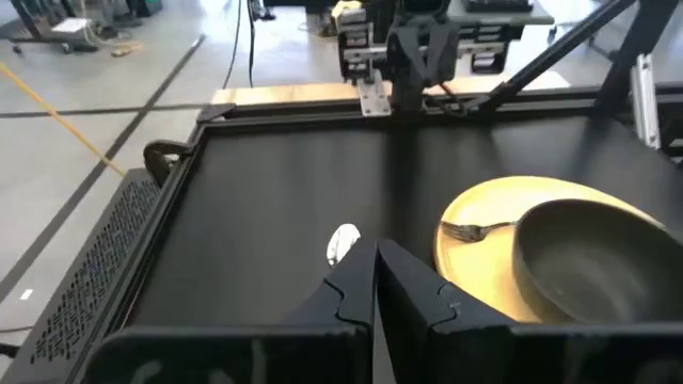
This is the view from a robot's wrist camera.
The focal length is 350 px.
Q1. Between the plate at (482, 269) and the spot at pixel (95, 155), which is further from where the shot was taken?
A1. the spot at pixel (95, 155)

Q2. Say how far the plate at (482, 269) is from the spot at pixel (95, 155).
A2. 2.38 metres

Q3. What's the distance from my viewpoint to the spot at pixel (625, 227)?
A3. 0.33 metres

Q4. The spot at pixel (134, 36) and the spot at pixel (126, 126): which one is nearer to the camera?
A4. the spot at pixel (126, 126)

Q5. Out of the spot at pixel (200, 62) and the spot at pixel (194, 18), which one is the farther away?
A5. the spot at pixel (194, 18)

